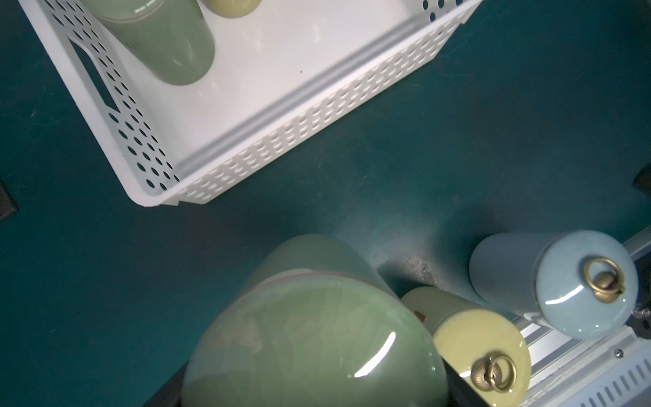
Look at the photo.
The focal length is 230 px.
Query: Depth of point (365, 43) from the viewer? A rough figure will do.
Result: 258 millimeters
Query: Please determine whether point (567, 56) is closer to the camera than point (149, 15). True or false?
Result: false
Query: From the viewpoint of this shot, is point (413, 319) under 100 millimeters away? True or false?
Result: true
Query: Depth-wise, which is further back, point (245, 200) or point (366, 362)?
Result: point (245, 200)
Query: What depth would a depth sensor at the camera report for point (115, 232)? A rough figure will do.
Result: 250 millimeters
